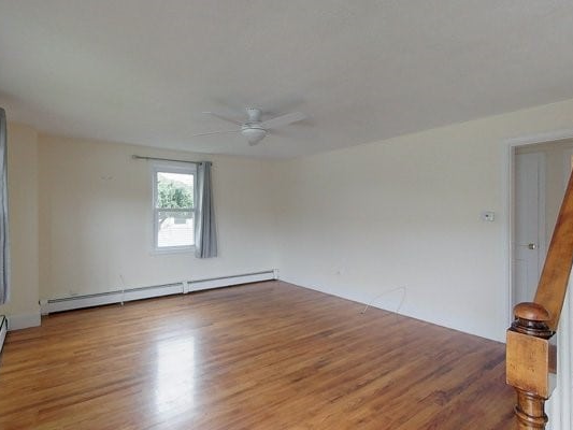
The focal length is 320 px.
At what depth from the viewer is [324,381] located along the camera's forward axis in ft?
8.52

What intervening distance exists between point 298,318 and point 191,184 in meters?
2.95

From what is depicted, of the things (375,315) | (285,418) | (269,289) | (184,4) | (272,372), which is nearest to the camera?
(184,4)

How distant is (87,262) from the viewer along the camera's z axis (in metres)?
4.43

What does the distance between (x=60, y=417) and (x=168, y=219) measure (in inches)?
135

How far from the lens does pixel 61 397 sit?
7.54 ft

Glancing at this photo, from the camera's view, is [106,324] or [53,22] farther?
[106,324]

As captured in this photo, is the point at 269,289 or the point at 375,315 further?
the point at 269,289

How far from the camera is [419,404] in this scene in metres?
2.31

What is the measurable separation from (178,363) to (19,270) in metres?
2.44

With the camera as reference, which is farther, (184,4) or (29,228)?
(29,228)

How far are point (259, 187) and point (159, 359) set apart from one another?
157 inches

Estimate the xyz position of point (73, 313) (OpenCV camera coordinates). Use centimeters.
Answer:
(-291, 134, 421)

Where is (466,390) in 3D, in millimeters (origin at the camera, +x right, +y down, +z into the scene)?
(1390, 1364, 2506)

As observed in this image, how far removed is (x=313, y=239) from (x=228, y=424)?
12.8ft

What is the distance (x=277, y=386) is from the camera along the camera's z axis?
2.51 m

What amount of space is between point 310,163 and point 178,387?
13.9ft

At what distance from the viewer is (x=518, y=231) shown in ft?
13.4

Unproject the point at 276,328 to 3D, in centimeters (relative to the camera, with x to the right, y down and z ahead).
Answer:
(-12, 136, 378)

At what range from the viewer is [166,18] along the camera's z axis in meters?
1.68

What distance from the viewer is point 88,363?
2815 millimetres

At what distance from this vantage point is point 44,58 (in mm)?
2093

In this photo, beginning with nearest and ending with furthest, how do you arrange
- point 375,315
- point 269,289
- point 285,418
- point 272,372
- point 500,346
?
1. point 285,418
2. point 272,372
3. point 500,346
4. point 375,315
5. point 269,289
